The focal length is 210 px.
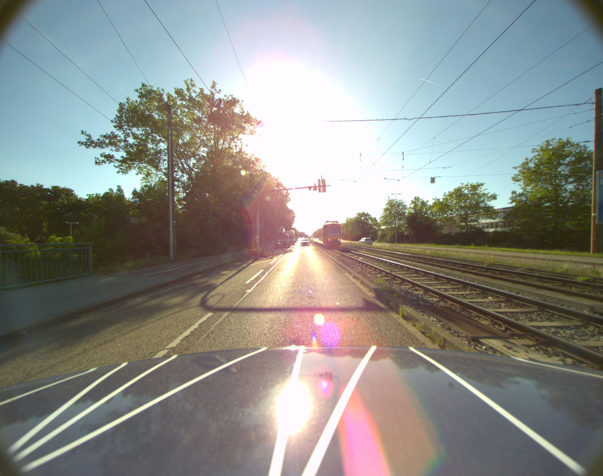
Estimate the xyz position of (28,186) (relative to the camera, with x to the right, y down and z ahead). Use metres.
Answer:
(-53.21, -10.35, 41.16)

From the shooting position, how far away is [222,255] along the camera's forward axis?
1977 centimetres

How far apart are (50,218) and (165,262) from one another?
5950 centimetres

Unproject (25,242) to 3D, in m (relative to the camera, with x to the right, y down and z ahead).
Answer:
(-16.03, 0.15, 12.22)

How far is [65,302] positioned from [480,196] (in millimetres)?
50807

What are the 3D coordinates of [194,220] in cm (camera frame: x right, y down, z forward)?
(-1150, -209, 2250)

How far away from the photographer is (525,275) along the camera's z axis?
8.23m

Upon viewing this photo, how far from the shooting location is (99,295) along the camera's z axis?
6249mm

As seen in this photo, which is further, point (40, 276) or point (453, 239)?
point (453, 239)

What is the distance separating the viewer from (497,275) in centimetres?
858

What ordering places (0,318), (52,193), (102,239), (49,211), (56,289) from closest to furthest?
(0,318) → (56,289) → (102,239) → (49,211) → (52,193)

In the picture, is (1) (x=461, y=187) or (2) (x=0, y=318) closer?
(2) (x=0, y=318)

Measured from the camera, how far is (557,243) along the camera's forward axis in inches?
1011

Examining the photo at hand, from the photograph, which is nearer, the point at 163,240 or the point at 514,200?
the point at 163,240

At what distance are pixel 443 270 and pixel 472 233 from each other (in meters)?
37.2

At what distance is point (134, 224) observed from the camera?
47.6 ft

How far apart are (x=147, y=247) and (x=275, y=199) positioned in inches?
1295

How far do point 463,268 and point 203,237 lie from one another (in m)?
19.7

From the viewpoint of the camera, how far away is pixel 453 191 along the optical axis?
3752 centimetres

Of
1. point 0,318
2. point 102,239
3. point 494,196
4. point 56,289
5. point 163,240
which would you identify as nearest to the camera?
point 0,318

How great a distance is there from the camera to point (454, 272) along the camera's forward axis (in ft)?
29.7

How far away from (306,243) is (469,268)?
107ft

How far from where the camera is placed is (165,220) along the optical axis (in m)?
15.3
